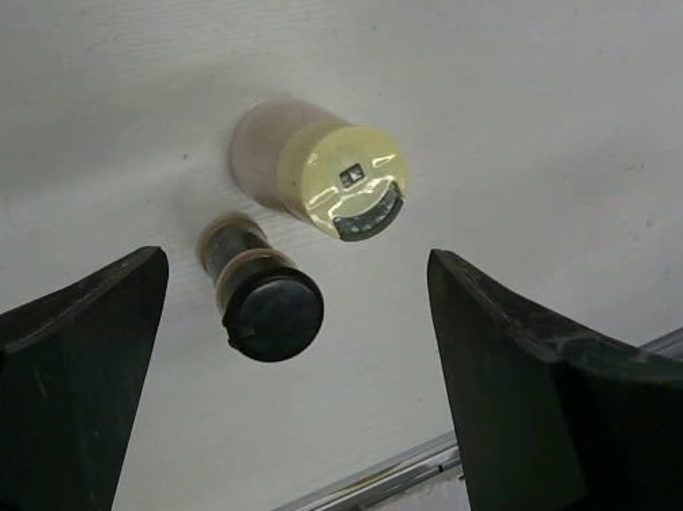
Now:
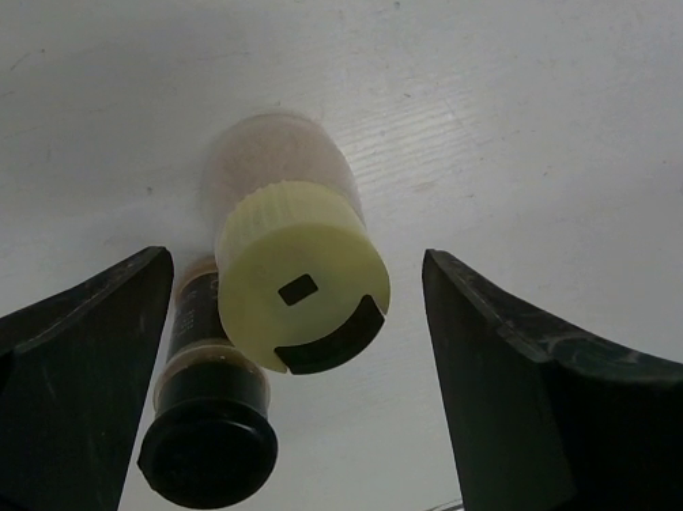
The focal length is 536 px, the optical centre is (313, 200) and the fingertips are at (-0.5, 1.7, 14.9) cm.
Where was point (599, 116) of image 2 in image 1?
[506, 118]
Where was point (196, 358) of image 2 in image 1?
[244, 260]
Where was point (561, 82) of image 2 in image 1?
[481, 92]
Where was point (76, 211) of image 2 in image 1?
[124, 171]
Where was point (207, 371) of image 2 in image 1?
[261, 261]
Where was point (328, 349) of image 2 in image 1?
[366, 222]
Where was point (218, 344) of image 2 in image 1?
[260, 249]
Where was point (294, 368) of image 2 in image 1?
[343, 235]
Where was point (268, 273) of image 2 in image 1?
[332, 162]
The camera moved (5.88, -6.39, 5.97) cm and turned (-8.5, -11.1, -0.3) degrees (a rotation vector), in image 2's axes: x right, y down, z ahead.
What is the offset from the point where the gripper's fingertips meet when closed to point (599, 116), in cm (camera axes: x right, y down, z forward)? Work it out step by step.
Same point in image 1: (506, 118)
Lens distortion: small
Corrected for the turn = (506, 118) rotated by (8.5, 11.1, 0.3) degrees = (645, 23)
Shift in y = 23 - 116 = -93 px
Pixels from centre = 23 - 200 = -177 px
Depth = (focal length * move down - pixels from centre * move ahead) / shift = (536 * (-6.39) - (-177) * 5.97) / (-93) = (-3425.04 - (-1056.69)) / (-93) = -2368.35 / (-93) = 25.5 cm
Right of the camera = (x - centre x) * depth / focal length = (599 - 313) * 25.5 / 536 = 13.6 cm
Down from the camera = (y - centre y) * depth / focal length = (116 - 200) * 25.5 / 536 = -4.0 cm
Offset = (right, down, depth) - fingertips = (13.6, -4.0, 25.5) - (-0.5, 1.7, 14.9) = (14.1, -5.7, 10.6) cm
Is that point where the fingertips would close? no
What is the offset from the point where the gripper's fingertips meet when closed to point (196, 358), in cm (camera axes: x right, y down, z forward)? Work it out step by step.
Same point in image 1: (244, 260)
Lens distortion: small
Corrected for the turn = (244, 260) rotated by (8.5, 11.1, 0.3) degrees = (348, 180)
Shift in y = 180 - 358 = -178 px
Pixels from centre = 180 - 200 = -20 px
Depth = (focal length * move down - pixels from centre * move ahead) / shift = (536 * (-6.39) - (-20) * 5.97) / (-178) = (-3425.04 - (-119.4)) / (-178) = -3305.64 / (-178) = 18.6 cm
Right of the camera = (x - centre x) * depth / focal length = (196 - 313) * 18.6 / 536 = -4.1 cm
Down from the camera = (y - centre y) * depth / focal length = (358 - 200) * 18.6 / 536 = 5.5 cm
Offset = (right, down, depth) - fingertips = (-4.1, 5.5, 18.6) - (-0.5, 1.7, 14.9) = (-3.6, 3.8, 3.7) cm
Is that point where the fingertips would close? no
